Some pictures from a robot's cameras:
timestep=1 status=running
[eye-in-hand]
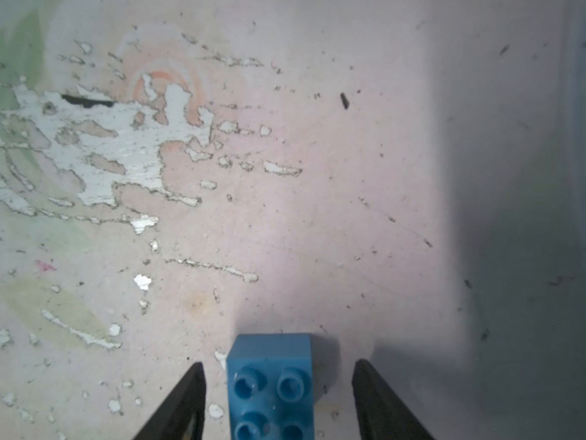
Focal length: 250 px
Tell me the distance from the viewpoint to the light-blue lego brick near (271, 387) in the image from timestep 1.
8.9 cm

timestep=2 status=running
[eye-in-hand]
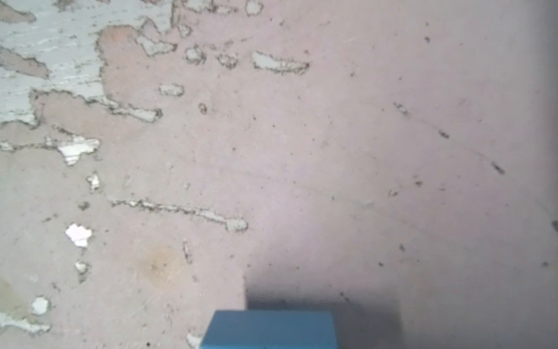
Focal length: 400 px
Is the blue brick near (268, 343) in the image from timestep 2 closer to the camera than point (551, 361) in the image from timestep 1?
yes

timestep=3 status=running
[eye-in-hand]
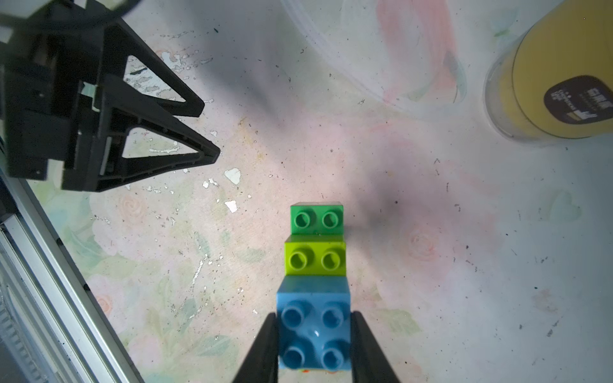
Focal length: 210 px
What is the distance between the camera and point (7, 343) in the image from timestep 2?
12.5 cm

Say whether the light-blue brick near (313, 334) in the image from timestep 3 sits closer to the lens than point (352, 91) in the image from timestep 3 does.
yes

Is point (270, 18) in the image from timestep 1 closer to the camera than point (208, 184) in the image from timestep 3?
yes

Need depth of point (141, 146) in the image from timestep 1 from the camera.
10.7 cm

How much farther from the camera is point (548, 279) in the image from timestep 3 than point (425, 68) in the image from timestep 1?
14.0 cm

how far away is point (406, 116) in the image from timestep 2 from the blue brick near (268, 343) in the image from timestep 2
6.8 cm

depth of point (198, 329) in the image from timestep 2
12.2 cm

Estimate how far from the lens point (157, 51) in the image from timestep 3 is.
26.7 cm

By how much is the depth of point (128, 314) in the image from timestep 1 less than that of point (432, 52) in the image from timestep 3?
13.8 cm

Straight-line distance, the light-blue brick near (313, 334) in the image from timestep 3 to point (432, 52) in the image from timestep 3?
29.6 cm

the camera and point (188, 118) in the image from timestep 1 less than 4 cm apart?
no

